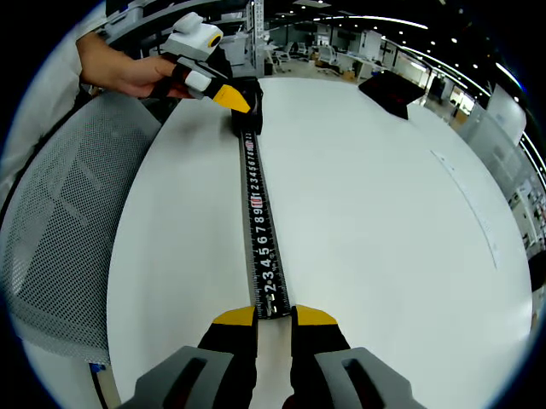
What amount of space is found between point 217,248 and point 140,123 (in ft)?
1.094

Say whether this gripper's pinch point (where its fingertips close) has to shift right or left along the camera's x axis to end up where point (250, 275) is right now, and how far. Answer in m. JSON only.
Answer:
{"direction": "left", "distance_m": 0.025}

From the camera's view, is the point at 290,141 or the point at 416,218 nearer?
the point at 416,218

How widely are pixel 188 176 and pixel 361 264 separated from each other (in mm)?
220

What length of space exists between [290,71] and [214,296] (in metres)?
4.324

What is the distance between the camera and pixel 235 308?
0.125m

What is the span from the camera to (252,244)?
0.149 meters

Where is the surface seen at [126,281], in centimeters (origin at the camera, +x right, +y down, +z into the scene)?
(-14.9, 6.5, 12.7)

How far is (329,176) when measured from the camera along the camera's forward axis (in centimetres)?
20.5

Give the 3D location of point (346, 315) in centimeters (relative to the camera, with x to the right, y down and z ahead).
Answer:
(5.7, 7.9, 12.1)

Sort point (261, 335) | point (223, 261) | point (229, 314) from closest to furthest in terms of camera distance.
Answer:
point (229, 314)
point (261, 335)
point (223, 261)

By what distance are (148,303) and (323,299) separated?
15.3 cm

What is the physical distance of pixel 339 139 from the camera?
25.6 centimetres

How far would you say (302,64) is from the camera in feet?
10.957

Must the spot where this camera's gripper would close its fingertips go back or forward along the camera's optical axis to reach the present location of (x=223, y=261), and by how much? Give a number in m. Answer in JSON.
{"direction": "forward", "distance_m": 0.021}

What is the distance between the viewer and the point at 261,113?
0.238 m

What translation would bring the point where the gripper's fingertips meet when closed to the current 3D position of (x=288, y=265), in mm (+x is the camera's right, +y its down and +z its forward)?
(7, -21, 21)

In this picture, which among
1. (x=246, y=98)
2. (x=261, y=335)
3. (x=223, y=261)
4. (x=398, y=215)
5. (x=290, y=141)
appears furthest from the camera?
(x=290, y=141)

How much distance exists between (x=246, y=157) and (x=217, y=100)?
93 mm

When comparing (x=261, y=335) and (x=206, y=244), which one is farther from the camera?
(x=206, y=244)

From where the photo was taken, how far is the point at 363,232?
160 millimetres

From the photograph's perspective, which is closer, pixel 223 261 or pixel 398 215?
pixel 223 261

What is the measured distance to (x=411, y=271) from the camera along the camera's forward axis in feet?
0.445

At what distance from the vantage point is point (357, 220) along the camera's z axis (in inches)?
6.61

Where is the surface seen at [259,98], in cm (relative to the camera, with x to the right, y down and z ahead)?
(-2.2, -17.4, 22.4)

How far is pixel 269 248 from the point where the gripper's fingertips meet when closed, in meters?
0.043

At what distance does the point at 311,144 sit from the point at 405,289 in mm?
222
